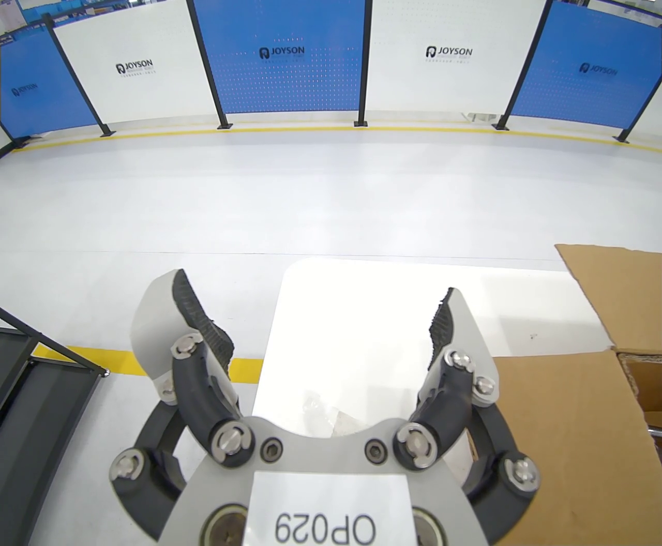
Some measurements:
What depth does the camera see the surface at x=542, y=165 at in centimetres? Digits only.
200.5

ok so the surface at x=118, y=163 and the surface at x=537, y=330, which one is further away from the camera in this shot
surface at x=118, y=163

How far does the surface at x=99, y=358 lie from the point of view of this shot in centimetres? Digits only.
109.0

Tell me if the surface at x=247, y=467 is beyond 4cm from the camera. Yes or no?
Yes.

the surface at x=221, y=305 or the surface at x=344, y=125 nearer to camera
surface at x=221, y=305

